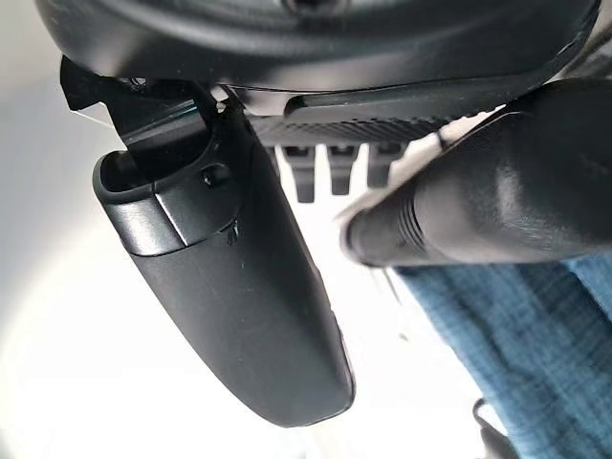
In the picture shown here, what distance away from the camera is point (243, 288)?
70 mm

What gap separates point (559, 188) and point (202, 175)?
7.8 centimetres

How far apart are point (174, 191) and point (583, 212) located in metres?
0.086

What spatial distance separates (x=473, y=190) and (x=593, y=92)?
0.105 ft

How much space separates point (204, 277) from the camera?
0.068 metres

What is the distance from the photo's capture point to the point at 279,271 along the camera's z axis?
0.071 m

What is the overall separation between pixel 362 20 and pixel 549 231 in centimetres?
6.3

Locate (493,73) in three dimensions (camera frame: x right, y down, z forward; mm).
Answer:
(35, -31, 54)

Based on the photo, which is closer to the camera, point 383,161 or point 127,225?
point 127,225

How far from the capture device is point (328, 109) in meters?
0.064

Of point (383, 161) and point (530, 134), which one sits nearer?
point (530, 134)

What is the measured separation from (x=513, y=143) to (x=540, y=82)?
1.7 centimetres

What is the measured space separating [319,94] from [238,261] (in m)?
0.040

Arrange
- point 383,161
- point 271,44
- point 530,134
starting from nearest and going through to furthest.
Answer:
point 271,44, point 530,134, point 383,161

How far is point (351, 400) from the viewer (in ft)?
0.328

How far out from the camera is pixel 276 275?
7.1 cm

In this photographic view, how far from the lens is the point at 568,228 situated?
0.216ft

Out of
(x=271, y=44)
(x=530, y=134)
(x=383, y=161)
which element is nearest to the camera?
(x=271, y=44)

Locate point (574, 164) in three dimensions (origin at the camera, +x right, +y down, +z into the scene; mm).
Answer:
(58, -16, 63)

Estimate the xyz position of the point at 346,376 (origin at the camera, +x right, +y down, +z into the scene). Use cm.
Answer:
(1.4, 4.6, 9.7)

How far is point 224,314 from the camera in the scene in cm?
7.3

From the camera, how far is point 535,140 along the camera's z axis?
69 mm

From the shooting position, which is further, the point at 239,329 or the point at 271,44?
the point at 239,329
